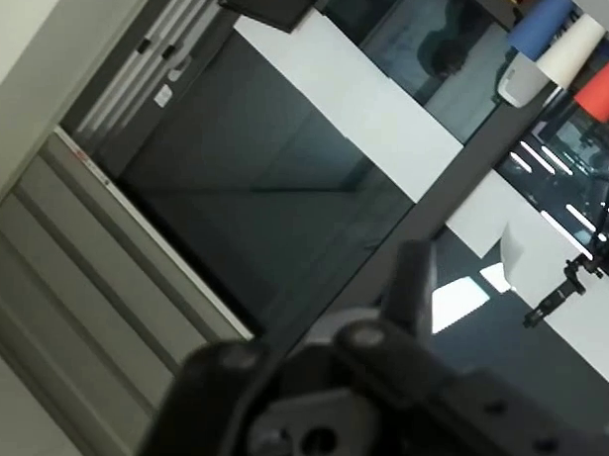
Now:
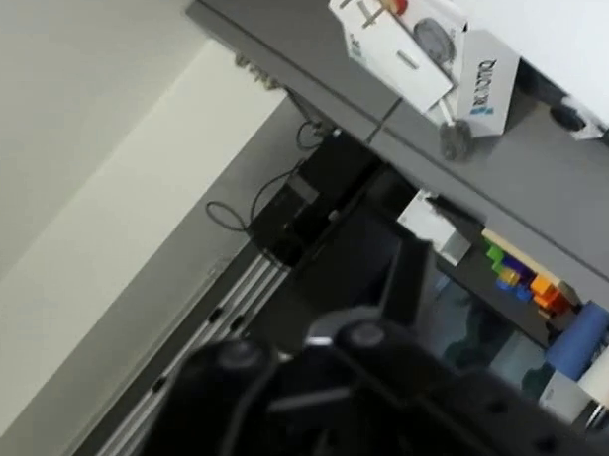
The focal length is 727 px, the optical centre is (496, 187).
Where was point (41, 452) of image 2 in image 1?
[38, 109]
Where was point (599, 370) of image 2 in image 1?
[557, 53]
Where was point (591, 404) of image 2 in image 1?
[549, 84]
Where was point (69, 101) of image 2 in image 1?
out of view
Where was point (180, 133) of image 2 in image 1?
out of view
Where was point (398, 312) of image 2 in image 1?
on the gripper
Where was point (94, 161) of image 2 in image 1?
out of view
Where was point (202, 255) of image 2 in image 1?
out of view
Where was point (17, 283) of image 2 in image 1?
out of view
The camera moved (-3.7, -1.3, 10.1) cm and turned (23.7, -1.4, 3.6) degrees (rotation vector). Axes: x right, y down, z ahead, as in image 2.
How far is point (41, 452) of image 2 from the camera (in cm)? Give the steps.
Same point in image 1: (38, 109)
Lens distortion: small
Without the rotation = (38, 109) rotated by (-23.7, 1.4, -3.6) degrees = (46, 446)
Parallax in y = 446 - 452 = -6 px, too small to triangulate
Depth: about 233.5 cm
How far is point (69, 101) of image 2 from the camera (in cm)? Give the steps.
Same point in image 1: out of view, so can't triangulate
Depth: about 185.7 cm
